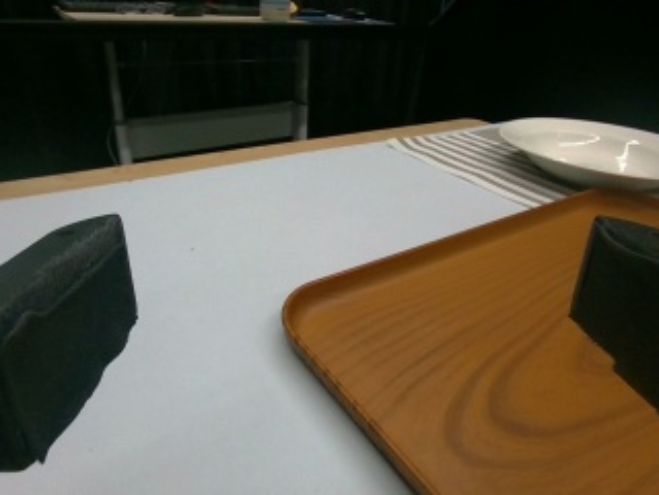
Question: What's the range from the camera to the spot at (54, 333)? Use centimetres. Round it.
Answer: Its depth is about 7 centimetres.

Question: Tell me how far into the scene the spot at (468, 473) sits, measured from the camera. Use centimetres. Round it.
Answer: Maybe 17 centimetres.

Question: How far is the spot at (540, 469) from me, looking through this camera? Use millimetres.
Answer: I'd estimate 176 millimetres.

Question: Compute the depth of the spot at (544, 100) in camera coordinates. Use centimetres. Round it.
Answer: Around 90 centimetres.

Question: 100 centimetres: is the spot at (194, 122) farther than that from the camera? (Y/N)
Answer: Y.

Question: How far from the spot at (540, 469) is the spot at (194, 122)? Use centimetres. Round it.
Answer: Roughly 163 centimetres in a straight line.

